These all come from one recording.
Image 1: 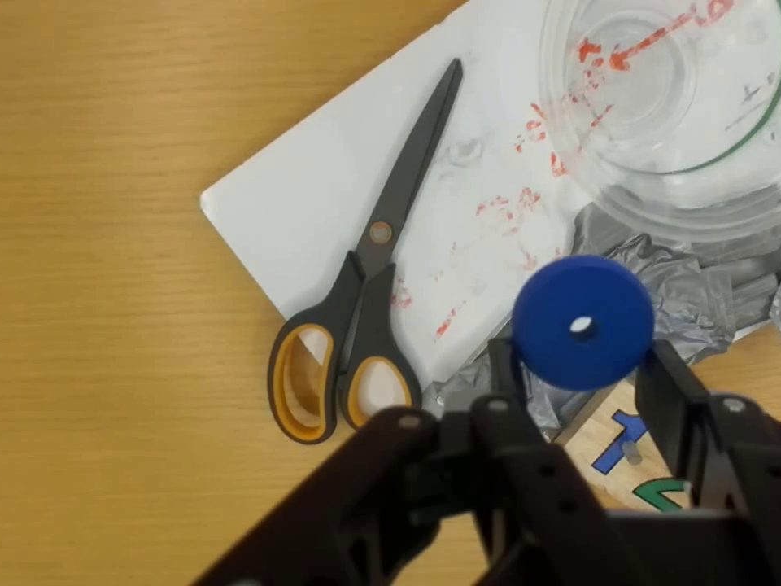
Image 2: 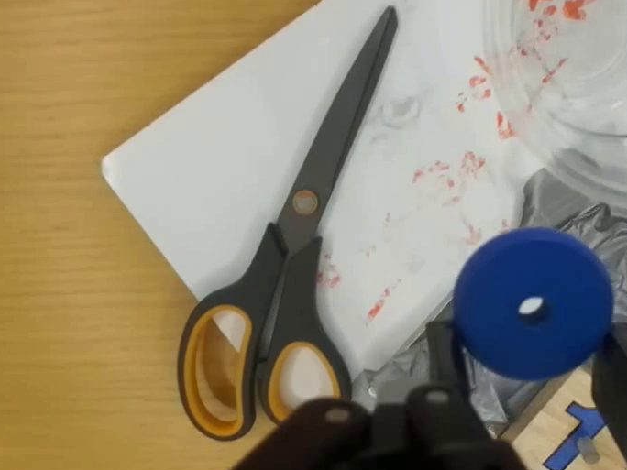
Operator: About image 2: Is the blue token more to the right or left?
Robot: right
